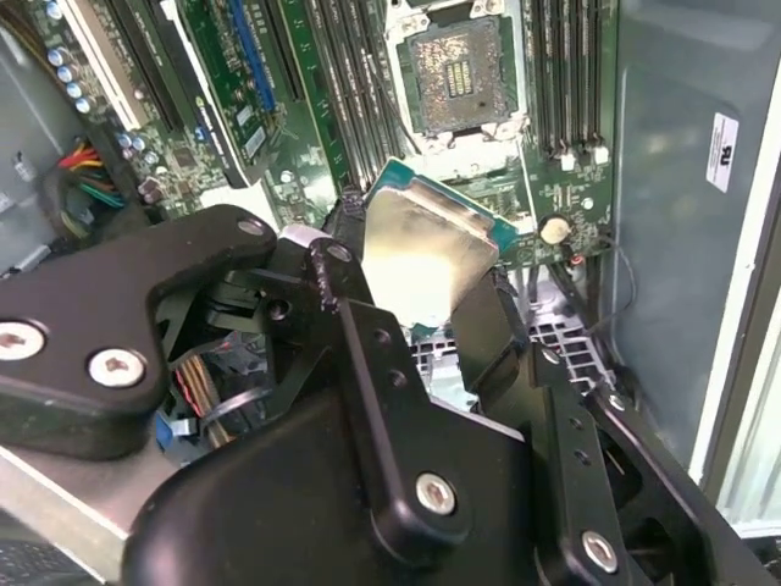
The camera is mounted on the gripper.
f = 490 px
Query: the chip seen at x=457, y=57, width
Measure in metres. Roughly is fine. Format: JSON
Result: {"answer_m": 0.05}
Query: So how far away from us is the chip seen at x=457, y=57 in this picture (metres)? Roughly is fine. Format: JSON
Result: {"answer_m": 0.28}
